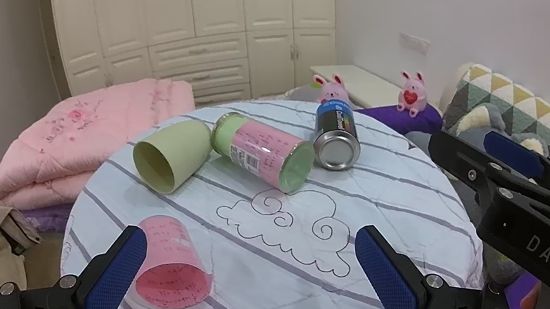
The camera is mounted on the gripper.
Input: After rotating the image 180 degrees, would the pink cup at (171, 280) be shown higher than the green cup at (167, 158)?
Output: yes
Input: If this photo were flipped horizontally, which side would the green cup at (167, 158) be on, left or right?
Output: right
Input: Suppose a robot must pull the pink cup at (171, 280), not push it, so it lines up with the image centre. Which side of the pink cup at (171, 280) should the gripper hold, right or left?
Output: right
